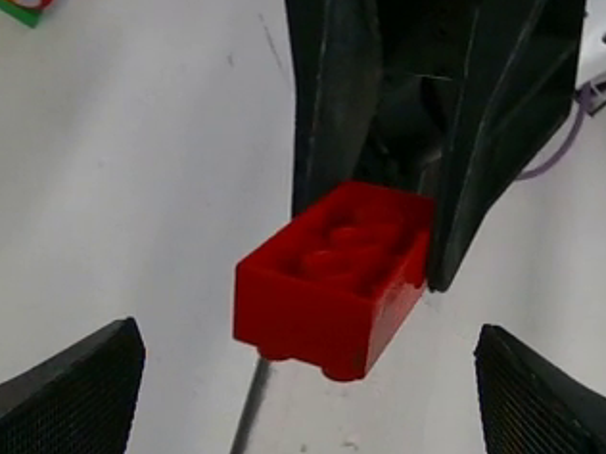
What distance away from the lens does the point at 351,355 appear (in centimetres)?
15.2

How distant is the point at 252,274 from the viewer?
0.158 meters

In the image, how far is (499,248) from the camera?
2.157ft

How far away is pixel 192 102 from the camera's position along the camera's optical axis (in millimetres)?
495

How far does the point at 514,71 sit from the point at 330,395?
0.327 m

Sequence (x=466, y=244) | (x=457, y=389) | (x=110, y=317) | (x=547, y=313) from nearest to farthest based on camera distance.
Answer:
(x=466, y=244) < (x=110, y=317) < (x=457, y=389) < (x=547, y=313)

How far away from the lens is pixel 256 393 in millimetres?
448

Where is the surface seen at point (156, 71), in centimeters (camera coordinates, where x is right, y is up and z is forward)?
(-9.3, 9.9, 48.4)

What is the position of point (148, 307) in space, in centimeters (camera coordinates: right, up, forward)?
(-8.6, -4.5, 42.5)

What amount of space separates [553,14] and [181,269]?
0.299 m

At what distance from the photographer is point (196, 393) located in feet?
1.392

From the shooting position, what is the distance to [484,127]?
7.04 inches

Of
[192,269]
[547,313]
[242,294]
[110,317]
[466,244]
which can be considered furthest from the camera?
[547,313]

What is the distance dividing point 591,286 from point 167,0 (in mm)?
490

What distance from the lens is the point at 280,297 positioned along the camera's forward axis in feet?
0.512

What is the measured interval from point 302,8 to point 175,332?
27.8 centimetres

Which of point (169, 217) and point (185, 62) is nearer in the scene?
point (169, 217)

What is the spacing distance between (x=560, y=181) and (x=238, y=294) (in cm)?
67.5

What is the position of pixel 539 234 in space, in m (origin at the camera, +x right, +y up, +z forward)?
(0.227, -0.007, 0.710)

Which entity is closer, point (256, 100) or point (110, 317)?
point (110, 317)

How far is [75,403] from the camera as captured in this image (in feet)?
0.374

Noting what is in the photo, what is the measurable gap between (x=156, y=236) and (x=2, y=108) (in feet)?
0.354

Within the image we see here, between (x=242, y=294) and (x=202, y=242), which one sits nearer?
(x=242, y=294)
